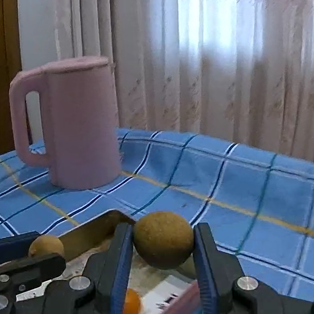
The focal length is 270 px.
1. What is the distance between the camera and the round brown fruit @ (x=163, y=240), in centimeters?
10.7 centimeters
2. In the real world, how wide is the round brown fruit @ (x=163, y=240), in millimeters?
25 millimeters
